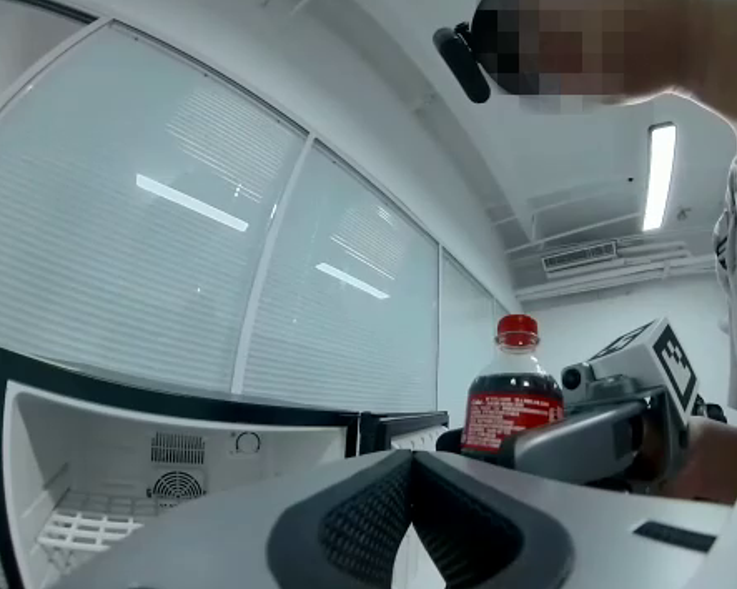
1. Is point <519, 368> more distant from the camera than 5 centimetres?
yes
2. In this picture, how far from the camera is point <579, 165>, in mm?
about 1733 millimetres
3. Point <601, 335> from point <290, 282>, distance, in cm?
about 326.4 centimetres
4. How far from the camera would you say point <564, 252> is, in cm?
about 233.6 centimetres
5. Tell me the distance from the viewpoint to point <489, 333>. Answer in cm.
about 205.0 centimetres
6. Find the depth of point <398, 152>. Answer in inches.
about 63.0 inches
